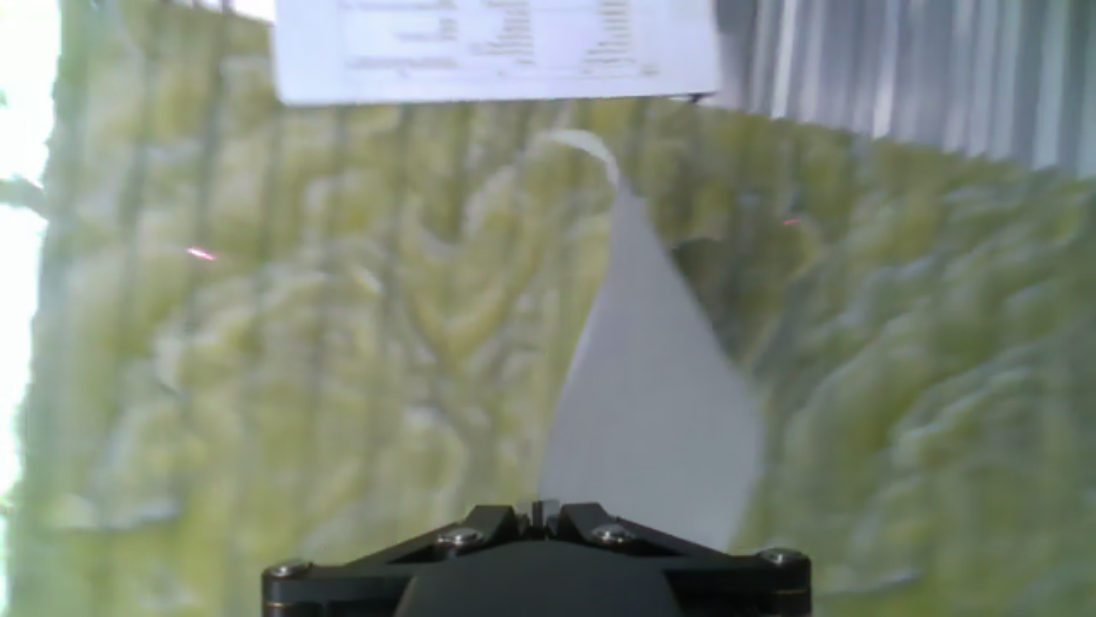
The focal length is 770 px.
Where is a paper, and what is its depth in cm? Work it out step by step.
Position in the image: (367, 50)
Endpoints: (274, 53), (718, 53)
Size in pixels = 718 - 274 = 444 px
Physical size ≈ 30.1 cm
Depth = focal length × physical size / size in pixels = 770 × 30.1 / 444 = 52.2 cm
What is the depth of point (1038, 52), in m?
0.59
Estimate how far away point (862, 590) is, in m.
0.56
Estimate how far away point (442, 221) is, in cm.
52.0
